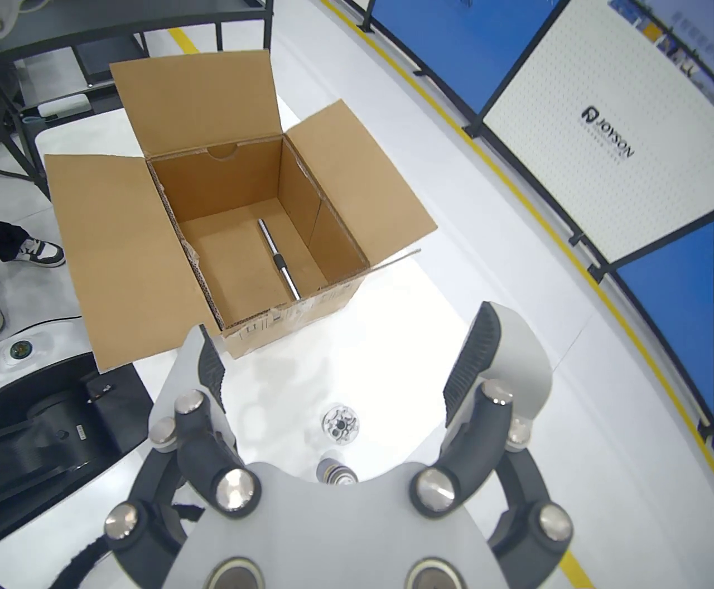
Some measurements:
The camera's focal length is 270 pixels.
Pixel (509, 198) and pixel (450, 259): which one is nearer to the camera?
=> pixel (450, 259)
Depth reading at pixel (440, 16)?
=> 181 cm
So how far away from us is pixel (473, 138) in this picture?
=> 208 cm
Determine whether pixel (297, 458) is positioned farther from the camera than pixel (490, 221).
=> no
Where along the depth axis is pixel (594, 278), counting from the camera?
=> 183 cm
How far does pixel (490, 221) sit from pixel (440, 16)?
=> 161 cm
